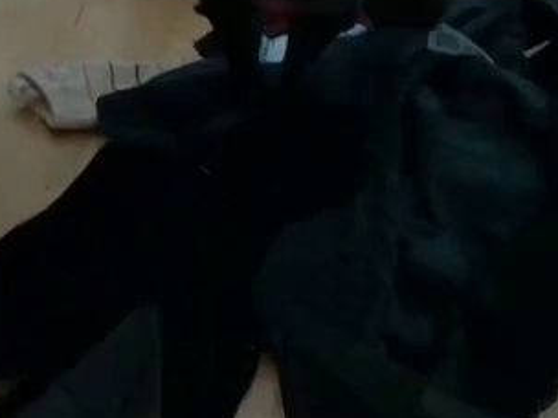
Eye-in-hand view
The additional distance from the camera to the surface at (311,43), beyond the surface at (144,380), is 27.2 centimetres.
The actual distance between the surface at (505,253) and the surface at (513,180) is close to 4.1 centimetres.
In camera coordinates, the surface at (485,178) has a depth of 32.0 centimetres.
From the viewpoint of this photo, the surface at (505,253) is 30.1 centimetres away.
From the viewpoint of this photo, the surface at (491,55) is 41.7 centimetres away.
